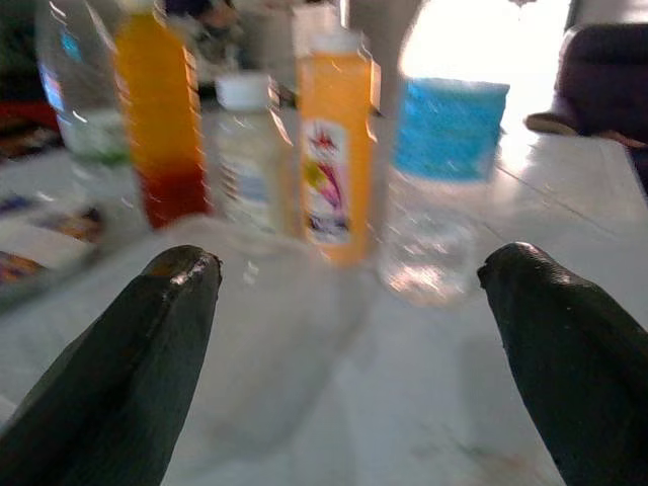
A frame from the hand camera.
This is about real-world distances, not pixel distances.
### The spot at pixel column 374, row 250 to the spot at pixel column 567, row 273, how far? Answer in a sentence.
It's about 0.238 meters.

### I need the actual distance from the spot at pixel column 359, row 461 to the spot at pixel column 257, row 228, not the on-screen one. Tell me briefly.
~0.177 meters

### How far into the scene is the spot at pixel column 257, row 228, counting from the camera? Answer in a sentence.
The spot at pixel column 257, row 228 sits about 0.303 meters away.

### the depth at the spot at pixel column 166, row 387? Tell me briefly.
Somewhere near 0.068 meters.

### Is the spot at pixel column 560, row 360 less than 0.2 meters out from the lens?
yes

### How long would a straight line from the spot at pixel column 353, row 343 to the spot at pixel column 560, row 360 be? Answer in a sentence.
My estimate is 0.173 meters.

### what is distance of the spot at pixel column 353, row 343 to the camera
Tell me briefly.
0.239 meters, roughly.

